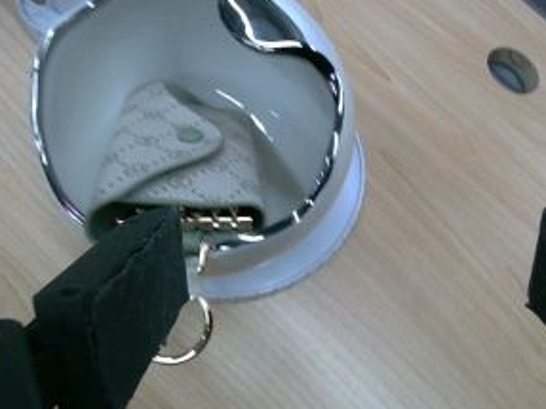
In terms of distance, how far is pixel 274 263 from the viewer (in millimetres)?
228

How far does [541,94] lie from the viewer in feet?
1.058

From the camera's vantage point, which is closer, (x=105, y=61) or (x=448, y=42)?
(x=105, y=61)

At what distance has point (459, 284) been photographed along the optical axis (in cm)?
25.1

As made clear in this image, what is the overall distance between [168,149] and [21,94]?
0.487ft

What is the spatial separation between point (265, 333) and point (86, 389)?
167 millimetres

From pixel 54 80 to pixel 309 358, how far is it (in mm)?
179

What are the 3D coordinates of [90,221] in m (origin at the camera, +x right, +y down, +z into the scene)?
(-0.065, 0.006, 0.158)

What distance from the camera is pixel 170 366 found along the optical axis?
0.216 meters

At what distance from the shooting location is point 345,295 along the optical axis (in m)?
0.240

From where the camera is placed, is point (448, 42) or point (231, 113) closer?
point (231, 113)

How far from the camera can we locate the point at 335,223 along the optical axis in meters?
0.243

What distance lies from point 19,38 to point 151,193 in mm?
195

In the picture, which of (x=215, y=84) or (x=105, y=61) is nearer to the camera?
(x=105, y=61)

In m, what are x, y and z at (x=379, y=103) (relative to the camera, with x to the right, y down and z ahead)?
(0.078, -0.074, 0.296)

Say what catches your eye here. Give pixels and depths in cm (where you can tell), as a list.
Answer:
- beige patterned key case (177, 168): 16.3 cm
- metal ring (189, 326)

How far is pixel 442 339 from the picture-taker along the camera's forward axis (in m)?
0.236

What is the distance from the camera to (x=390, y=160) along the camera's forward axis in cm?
27.9
